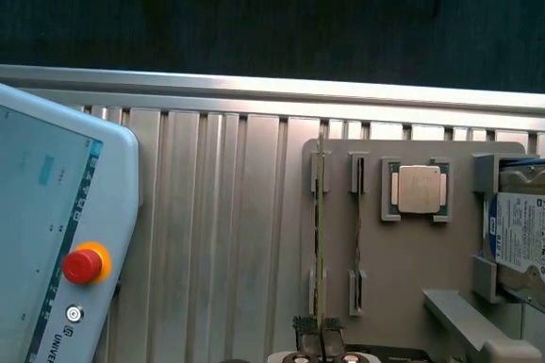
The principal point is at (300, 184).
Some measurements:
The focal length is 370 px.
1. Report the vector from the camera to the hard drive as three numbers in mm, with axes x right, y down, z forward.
(166, 26, 251)
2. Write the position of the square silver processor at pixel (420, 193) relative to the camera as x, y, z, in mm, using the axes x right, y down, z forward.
(108, 8, 337)
